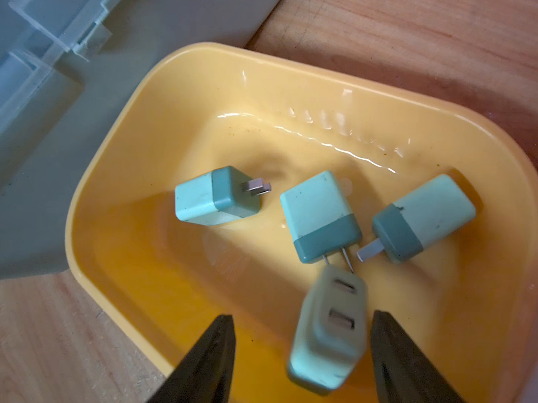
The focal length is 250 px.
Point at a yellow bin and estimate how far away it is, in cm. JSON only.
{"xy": [106, 183], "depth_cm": 17.9}
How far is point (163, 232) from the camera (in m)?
0.21
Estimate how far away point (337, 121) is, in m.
0.17
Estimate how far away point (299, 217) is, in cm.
15.8
